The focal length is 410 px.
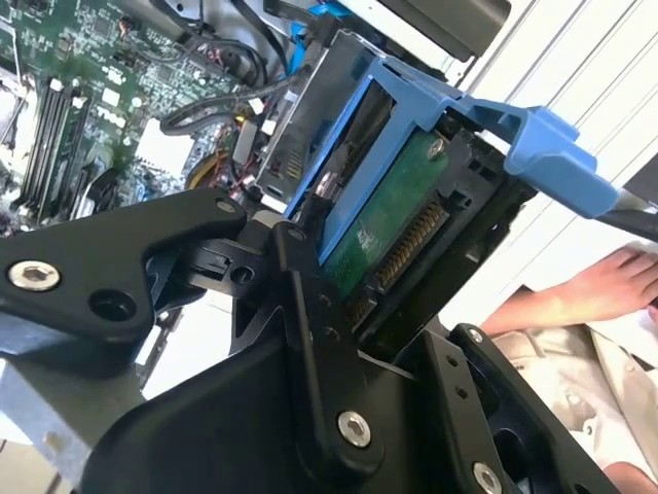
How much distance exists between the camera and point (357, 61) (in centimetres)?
24.4

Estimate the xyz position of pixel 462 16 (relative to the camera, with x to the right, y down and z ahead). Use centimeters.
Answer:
(7.1, -12.1, 21.4)

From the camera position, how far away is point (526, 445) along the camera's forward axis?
9.3cm

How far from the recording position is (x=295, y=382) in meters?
0.07

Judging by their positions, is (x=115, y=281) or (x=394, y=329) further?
(x=394, y=329)

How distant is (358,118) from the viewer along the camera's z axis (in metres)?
0.16

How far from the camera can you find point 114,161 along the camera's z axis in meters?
0.41

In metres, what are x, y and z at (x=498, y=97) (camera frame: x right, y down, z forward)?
(0.165, -0.143, 0.391)

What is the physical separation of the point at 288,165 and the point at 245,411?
0.745 ft

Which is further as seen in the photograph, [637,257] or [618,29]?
[637,257]

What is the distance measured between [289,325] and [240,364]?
0.045 feet

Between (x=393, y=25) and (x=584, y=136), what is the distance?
0.962 feet

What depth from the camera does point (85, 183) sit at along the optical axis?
0.41m

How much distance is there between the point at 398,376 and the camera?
9.6 centimetres

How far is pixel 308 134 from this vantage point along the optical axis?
0.27 m

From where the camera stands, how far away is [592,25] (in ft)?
1.17

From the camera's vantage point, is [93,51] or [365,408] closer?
[365,408]

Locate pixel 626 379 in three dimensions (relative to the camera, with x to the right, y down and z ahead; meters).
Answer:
(0.527, 0.236, 0.709)

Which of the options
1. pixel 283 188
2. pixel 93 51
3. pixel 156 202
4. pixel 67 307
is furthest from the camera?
pixel 93 51

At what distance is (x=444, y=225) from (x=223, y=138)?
0.34 meters

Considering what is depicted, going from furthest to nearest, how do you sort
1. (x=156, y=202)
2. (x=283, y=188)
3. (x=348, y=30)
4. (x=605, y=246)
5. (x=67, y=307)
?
(x=605, y=246) → (x=283, y=188) → (x=348, y=30) → (x=156, y=202) → (x=67, y=307)

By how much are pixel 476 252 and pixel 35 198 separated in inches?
18.33

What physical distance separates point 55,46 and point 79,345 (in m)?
0.40
